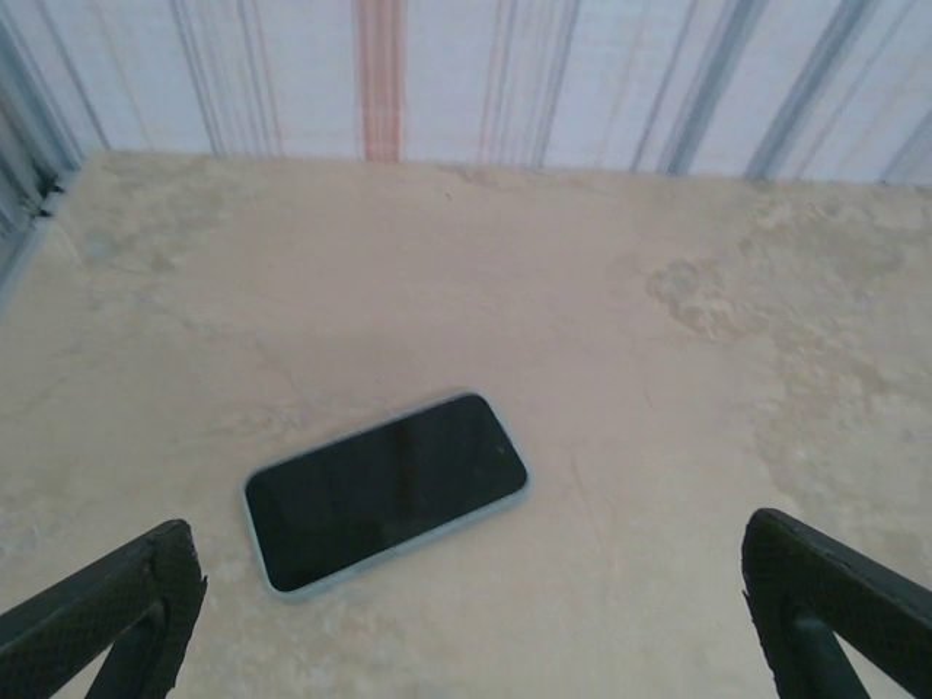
Tell me the distance from the viewpoint to the phone. Spell it out. -> Thirty-one centimetres
Tell me the distance from the viewpoint to the pliable blue case. Spell it out. -> Twenty-nine centimetres
Looking at the phone, how wide is it? Spell it out. -> Seven centimetres
Need the phone's length. Spell it out. -> Fifteen centimetres
